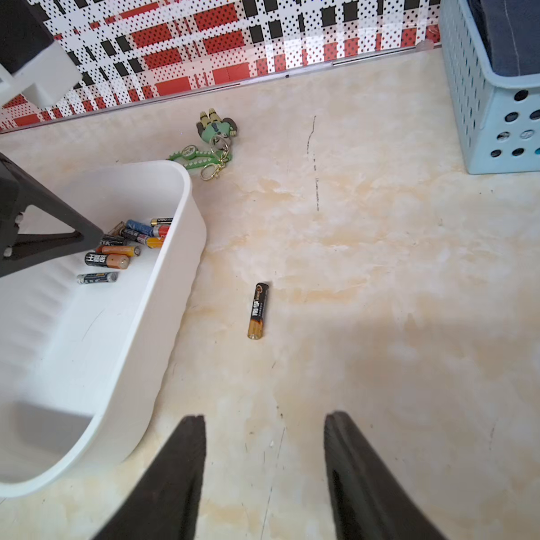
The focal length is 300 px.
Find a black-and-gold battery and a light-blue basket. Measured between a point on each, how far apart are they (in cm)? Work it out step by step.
Black-and-gold battery: at (259, 302), depth ≈ 24.6 cm
Light-blue basket: at (526, 122), depth ≈ 21.6 cm
Gap across the image ≈ 22.8 cm
Depth gap = 24.6 - 21.6 = 3.0 cm
Total distance = √(gap across the image² + depth gap²) = √(22.8² + 3.0²) = 23.0 cm
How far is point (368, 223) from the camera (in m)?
0.270
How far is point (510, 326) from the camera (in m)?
0.197
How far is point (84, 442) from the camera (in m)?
0.165
